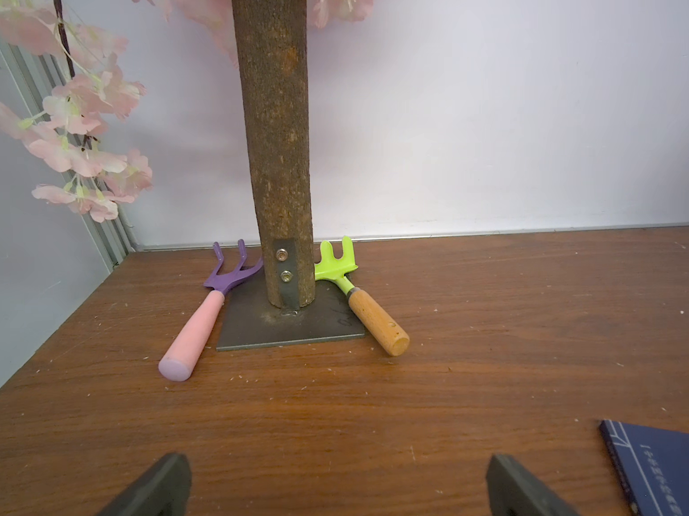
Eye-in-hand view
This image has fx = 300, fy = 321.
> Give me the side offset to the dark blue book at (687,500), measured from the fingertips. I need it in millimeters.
208 millimeters right
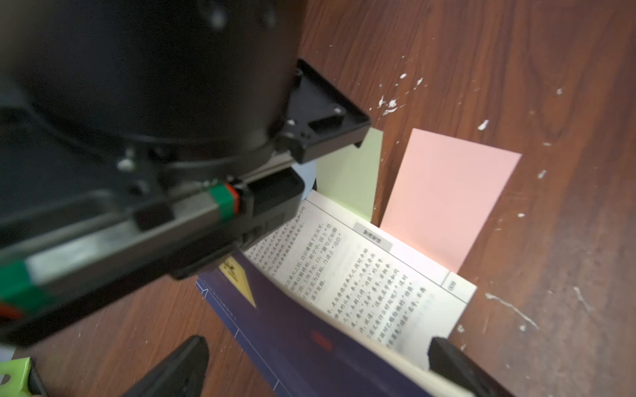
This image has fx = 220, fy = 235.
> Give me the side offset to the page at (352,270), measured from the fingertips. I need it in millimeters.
24 millimeters right
